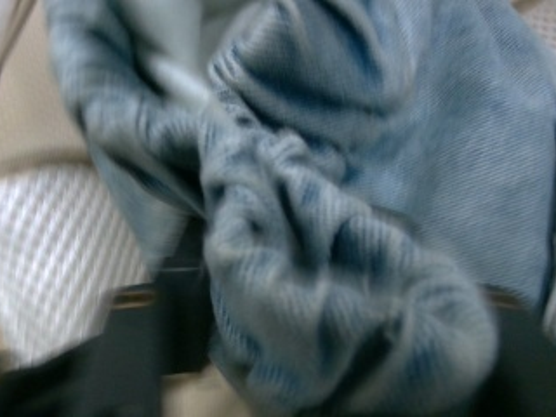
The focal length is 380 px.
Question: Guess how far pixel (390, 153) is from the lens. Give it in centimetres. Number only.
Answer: 10.5

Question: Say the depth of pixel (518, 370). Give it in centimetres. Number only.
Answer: 5.6

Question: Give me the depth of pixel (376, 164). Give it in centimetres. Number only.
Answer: 10.4

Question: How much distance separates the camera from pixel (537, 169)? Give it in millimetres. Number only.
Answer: 109

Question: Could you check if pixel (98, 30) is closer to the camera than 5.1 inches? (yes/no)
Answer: yes

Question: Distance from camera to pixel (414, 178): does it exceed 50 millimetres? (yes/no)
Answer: yes

